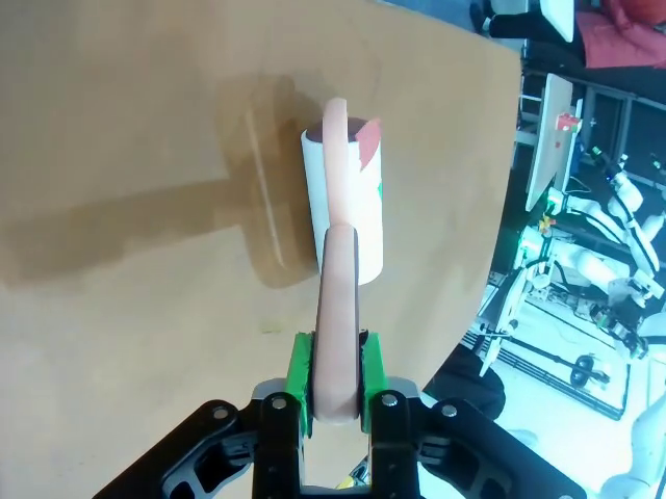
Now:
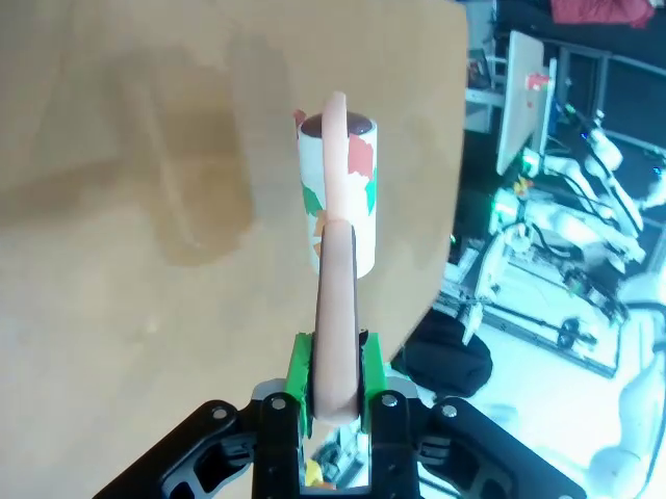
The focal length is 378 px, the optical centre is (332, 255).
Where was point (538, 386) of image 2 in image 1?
[547, 422]
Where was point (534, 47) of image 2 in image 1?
[565, 88]
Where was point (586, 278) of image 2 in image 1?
[610, 312]
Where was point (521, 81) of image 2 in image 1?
[553, 122]
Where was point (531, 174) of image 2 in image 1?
[554, 212]
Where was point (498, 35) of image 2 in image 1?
[528, 72]
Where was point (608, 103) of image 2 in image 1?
[629, 144]
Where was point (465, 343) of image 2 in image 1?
[481, 375]
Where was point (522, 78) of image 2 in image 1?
[554, 119]
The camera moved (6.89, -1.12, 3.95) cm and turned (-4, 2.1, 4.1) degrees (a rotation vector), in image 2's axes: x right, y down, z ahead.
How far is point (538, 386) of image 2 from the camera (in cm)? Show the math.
Match in image 1: (547, 422)
Lens distortion: too large to triangulate
Depth by eye ≈ 291.2 cm
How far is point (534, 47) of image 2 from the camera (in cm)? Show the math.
Match in image 1: (565, 88)
Lens distortion: too large to triangulate
Depth by eye ≈ 147.1 cm
